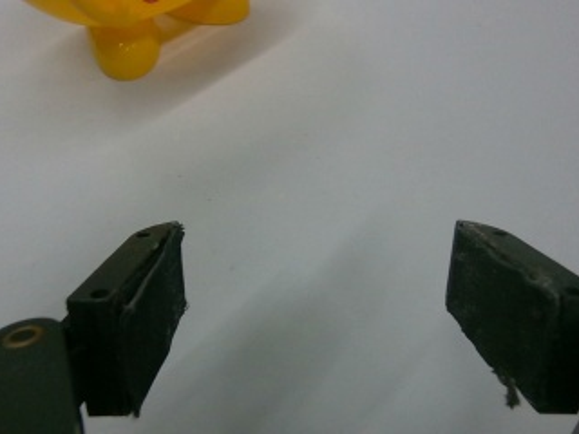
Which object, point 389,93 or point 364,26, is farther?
point 364,26

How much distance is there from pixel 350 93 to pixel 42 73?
0.501 ft

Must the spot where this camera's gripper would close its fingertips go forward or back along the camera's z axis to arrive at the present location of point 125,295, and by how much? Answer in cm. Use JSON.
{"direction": "back", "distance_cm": 4.4}

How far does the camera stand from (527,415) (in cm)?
12.7

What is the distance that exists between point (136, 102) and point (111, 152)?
3.1cm

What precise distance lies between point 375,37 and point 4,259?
206 millimetres

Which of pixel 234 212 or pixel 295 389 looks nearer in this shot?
pixel 295 389

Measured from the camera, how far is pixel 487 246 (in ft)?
0.277

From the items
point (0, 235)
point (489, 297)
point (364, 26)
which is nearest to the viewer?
point (489, 297)

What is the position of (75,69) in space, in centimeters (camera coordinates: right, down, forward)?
(-10.7, -7.4, 19.4)

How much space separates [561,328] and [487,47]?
199 millimetres

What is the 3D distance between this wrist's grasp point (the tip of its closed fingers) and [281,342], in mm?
43

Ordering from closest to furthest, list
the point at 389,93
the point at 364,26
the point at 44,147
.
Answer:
the point at 44,147, the point at 389,93, the point at 364,26

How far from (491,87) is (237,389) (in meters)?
0.187

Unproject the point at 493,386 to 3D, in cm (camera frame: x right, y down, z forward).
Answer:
(6.8, 5.6, 13.1)

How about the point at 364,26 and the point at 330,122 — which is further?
the point at 364,26

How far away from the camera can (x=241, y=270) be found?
0.481 ft

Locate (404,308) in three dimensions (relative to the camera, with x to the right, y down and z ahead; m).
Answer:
(0.041, 0.033, 0.142)

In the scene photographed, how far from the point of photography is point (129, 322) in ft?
0.221

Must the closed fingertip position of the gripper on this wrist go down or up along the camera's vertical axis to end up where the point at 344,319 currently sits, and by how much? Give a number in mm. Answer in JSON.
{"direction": "down", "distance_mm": 29}

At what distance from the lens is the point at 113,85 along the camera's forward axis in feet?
0.623

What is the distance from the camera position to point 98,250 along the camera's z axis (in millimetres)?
148

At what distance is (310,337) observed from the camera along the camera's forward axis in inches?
5.34

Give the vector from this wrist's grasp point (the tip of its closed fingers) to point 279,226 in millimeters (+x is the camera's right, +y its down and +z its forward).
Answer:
(-13, -4, 43)

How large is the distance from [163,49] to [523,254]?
0.634 feet

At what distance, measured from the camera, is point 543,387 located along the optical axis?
0.070 meters

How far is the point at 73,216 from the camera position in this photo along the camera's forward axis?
0.154 meters
